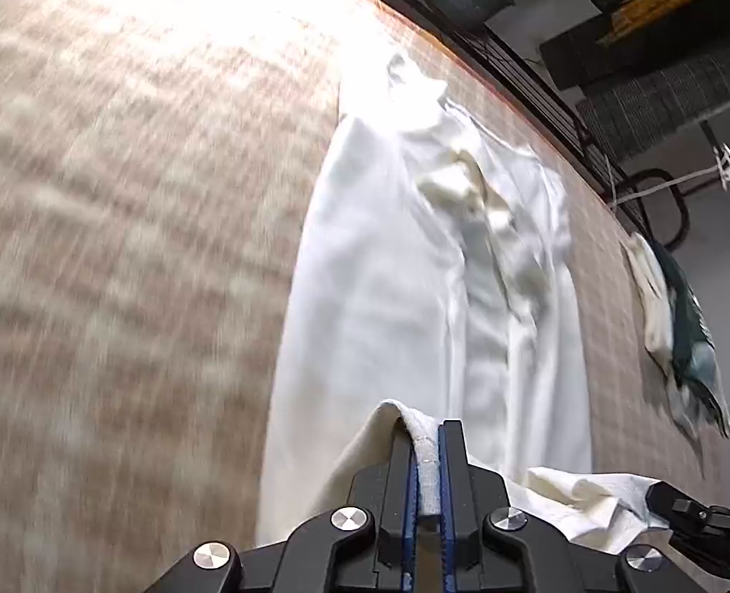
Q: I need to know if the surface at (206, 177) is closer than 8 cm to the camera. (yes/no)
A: no
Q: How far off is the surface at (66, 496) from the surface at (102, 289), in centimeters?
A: 7.6 cm
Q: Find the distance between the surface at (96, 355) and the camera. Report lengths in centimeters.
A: 13.7 cm
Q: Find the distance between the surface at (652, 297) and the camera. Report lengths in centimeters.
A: 46.4 cm
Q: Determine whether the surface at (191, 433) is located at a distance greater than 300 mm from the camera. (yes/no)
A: no
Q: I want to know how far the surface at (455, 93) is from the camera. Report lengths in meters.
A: 0.379 m
